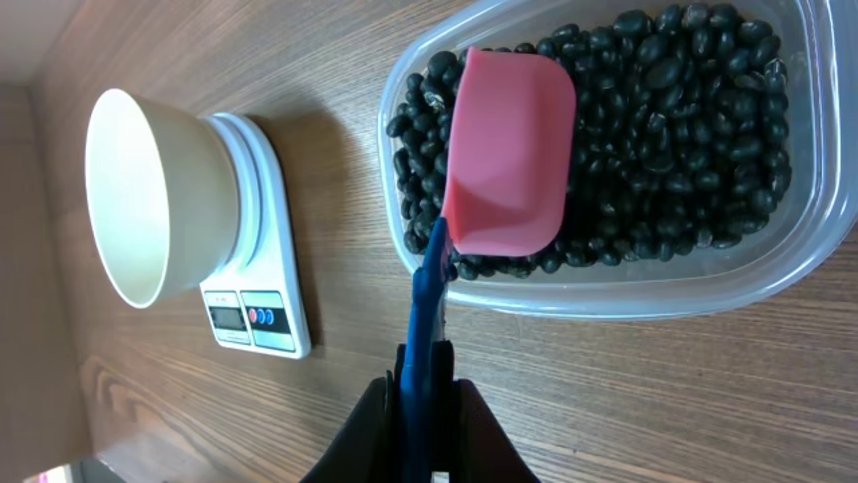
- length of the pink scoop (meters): 0.064
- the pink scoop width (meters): 0.038
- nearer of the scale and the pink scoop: pink scoop
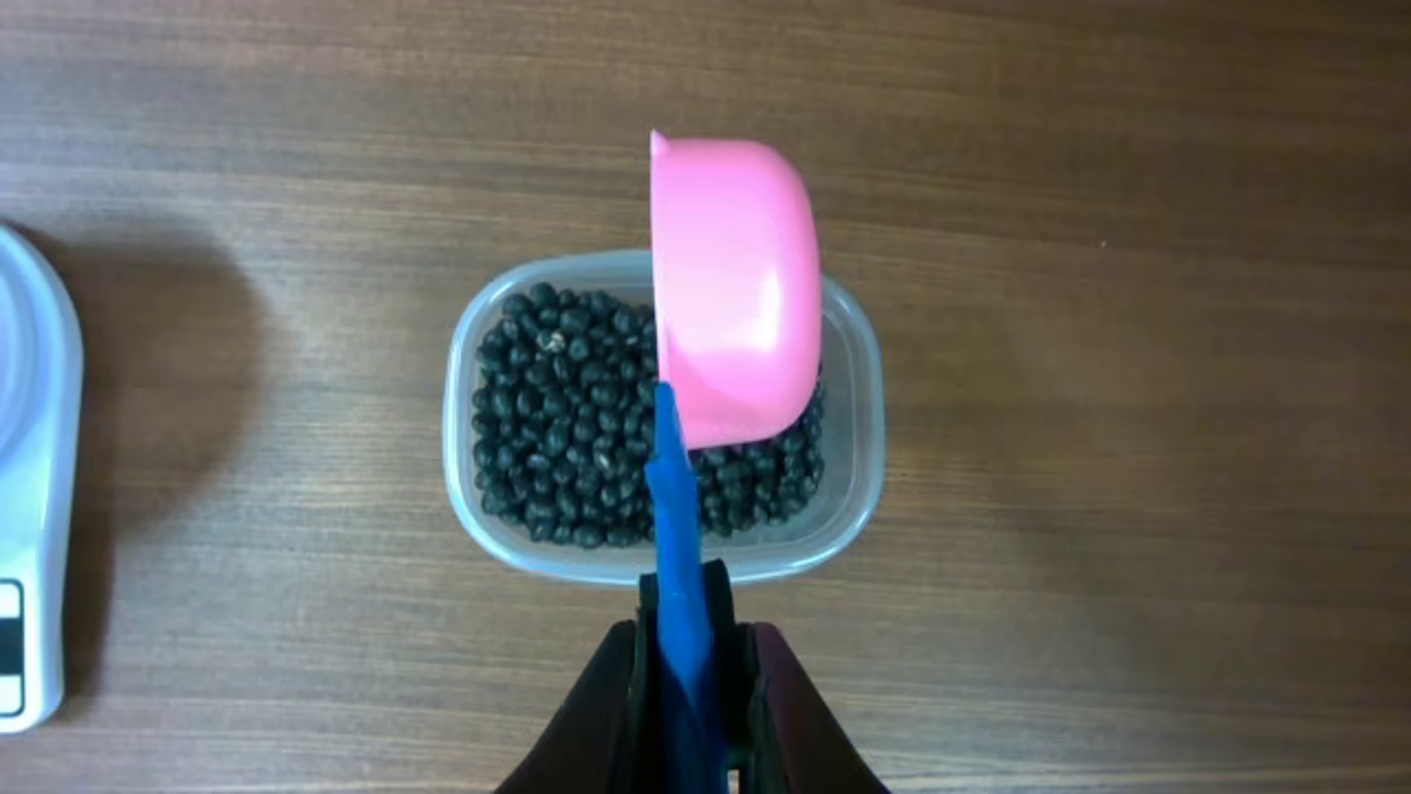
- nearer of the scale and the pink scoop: pink scoop
